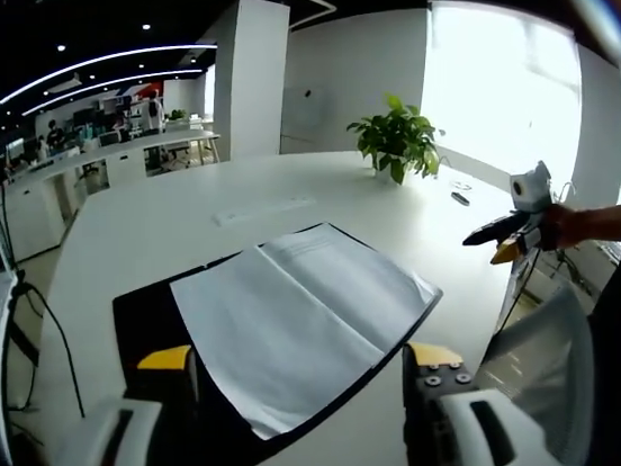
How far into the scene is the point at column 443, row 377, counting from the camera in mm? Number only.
67
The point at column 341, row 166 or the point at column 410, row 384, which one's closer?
point at column 410, row 384
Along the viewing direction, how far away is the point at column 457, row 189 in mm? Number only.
1057
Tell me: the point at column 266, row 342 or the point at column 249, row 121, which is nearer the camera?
point at column 266, row 342
